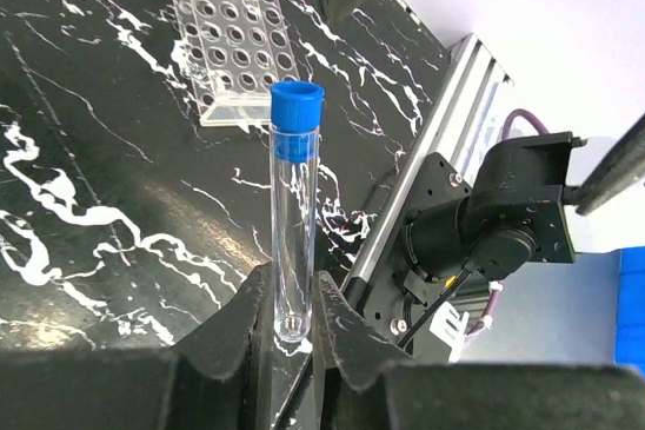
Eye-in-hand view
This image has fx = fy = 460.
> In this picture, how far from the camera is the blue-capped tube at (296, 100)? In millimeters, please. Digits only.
106
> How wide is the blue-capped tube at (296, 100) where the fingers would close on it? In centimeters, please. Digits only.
1.2
